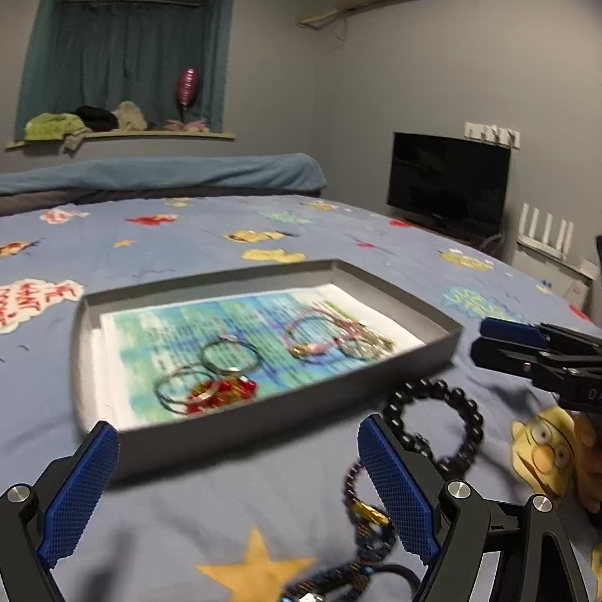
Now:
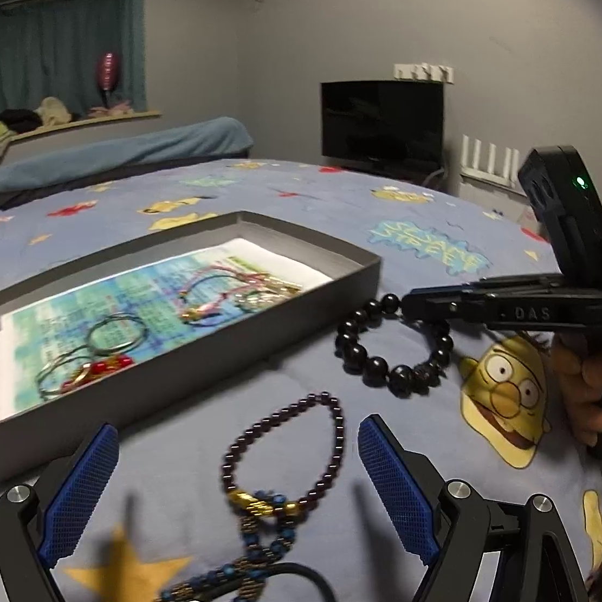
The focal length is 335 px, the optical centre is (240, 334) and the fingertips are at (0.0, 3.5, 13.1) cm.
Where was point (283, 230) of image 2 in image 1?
[376, 285]
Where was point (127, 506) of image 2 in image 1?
[261, 512]
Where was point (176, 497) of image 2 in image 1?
[305, 507]
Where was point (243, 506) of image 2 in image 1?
[365, 516]
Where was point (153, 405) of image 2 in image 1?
[284, 428]
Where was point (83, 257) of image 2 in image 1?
[191, 276]
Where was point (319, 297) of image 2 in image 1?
[415, 355]
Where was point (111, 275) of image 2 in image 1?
[214, 298]
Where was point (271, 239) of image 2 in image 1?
[362, 291]
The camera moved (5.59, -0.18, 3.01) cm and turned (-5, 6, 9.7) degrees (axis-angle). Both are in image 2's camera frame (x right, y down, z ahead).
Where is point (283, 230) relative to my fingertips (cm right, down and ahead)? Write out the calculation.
Same point in image 1: (376, 285)
Lens distortion: too large to triangulate
Depth ≈ 31.5 cm
Right of the camera ≈ 4.3 cm
Down from the camera ≈ -10.2 cm
From the fingertips = (right, down, depth) − fingertips = (4.3, -10.2, 31.5) − (0.0, 3.5, 13.1) = (4.3, -13.7, 18.4) cm
Between the fingers? no
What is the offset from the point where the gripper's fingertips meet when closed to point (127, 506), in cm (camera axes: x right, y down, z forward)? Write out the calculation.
Same point in image 1: (261, 512)
Lens distortion: too large to triangulate
Depth ≈ 12.4 cm
Right of the camera ≈ -4.8 cm
Down from the camera ≈ 7.4 cm
From the fingertips = (right, down, depth) − fingertips = (-4.8, 7.4, 12.4) − (0.0, 3.5, 13.1) = (-4.8, 3.9, -0.7) cm
Between the fingers? no
